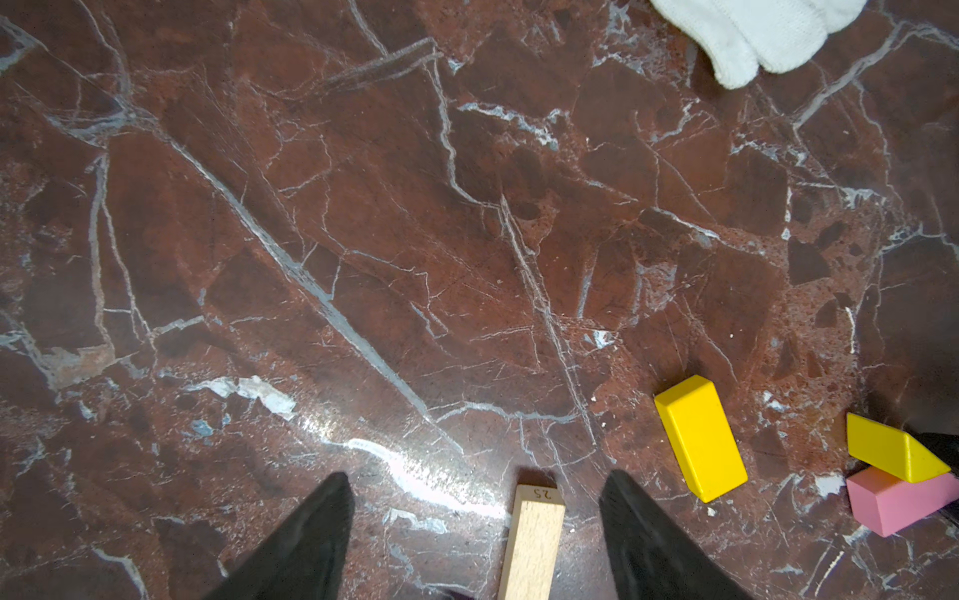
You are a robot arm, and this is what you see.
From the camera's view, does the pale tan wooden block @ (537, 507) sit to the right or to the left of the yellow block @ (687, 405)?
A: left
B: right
A
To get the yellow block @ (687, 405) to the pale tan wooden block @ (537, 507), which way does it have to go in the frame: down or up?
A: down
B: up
A
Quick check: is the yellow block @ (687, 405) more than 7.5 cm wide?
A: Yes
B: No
B
